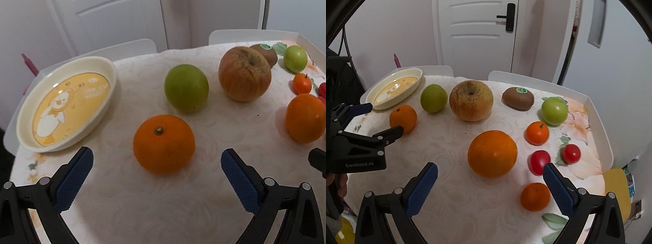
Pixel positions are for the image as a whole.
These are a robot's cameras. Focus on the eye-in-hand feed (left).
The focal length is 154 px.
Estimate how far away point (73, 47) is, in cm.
106.8
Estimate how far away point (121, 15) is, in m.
0.947
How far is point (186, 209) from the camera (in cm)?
11.3
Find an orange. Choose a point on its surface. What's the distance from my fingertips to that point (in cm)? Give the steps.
Where the fingertips would meet: pixel (157, 145), depth ≈ 13.1 cm
Orange: pixel (163, 144), depth ≈ 11.9 cm
Ahead = object depth - fingertip depth = 11.9 - 13.1 = -1.2 cm
Right of the fingertips ≈ 0.5 cm
Down from the fingertips ≈ -0.3 cm
Distance = √(ahead² + right² + down²) = √((-1.2)² + 0.5² + (-0.3)²) = 1.3 cm
